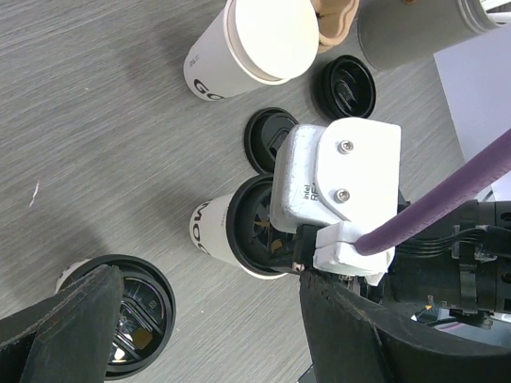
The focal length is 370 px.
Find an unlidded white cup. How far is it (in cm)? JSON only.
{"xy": [261, 42], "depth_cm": 30.0}
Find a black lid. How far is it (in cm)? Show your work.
Location: (343, 93)
Endpoints: (312, 89), (375, 85)
Span in the image = √((375 - 312)² + (89 - 85)²) = 63 px
True span ≈ 8.8 cm
Distance = focal length × true span / span in the image = 370 × 8.8 / 63 = 51.7 cm
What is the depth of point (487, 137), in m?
0.703
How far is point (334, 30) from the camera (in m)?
0.428
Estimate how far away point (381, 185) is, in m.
0.138
